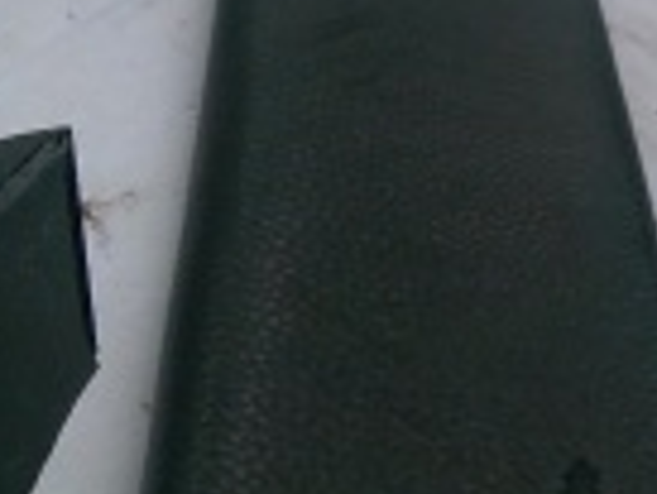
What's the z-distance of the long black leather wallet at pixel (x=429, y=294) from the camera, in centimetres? That's 18.5 centimetres.
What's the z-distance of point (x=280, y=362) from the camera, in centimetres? That's 17.2 centimetres.
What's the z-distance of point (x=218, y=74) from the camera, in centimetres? That's 21.5 centimetres.
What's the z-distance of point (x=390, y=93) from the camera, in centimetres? That's 21.5 centimetres.
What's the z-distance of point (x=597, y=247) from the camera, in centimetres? That's 20.0 centimetres.
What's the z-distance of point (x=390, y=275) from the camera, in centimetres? That's 18.6 centimetres.
